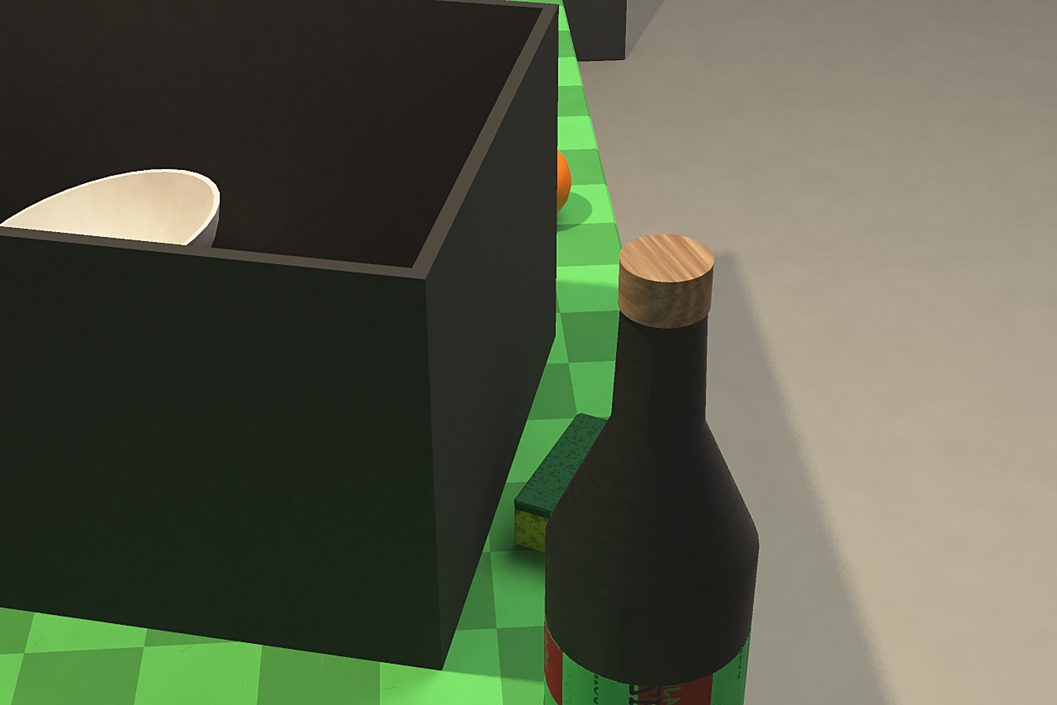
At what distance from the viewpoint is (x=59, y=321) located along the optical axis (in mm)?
712

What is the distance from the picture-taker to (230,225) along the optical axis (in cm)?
102.2

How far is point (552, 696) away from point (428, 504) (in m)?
0.147

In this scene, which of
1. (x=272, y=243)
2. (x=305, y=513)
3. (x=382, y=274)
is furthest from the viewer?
(x=272, y=243)

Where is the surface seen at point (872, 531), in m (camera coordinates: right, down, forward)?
(0.407, 0.212, 1.933)

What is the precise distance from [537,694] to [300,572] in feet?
0.413

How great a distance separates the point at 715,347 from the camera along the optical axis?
7.411ft

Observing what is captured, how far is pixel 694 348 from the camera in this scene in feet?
1.714

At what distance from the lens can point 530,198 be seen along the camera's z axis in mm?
884

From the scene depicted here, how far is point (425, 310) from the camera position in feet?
2.199

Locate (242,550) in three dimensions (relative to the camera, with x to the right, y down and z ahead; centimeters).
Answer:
(-13.4, 9.3, 76.6)

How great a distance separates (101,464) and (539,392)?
304mm

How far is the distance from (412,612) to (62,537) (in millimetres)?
174

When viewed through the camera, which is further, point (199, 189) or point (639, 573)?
point (199, 189)

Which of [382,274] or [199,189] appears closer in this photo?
[382,274]

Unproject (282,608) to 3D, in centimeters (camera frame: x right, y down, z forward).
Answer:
(-11.8, 12.3, 78.2)

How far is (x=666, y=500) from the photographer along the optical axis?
0.542 m

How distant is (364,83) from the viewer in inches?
37.36

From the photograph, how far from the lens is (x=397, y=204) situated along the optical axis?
0.990m

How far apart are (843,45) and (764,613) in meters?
1.614

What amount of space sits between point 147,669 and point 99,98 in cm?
37.7

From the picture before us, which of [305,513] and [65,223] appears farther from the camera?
[65,223]

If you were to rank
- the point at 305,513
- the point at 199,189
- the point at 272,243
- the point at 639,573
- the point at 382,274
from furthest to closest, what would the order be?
the point at 272,243
the point at 199,189
the point at 305,513
the point at 382,274
the point at 639,573
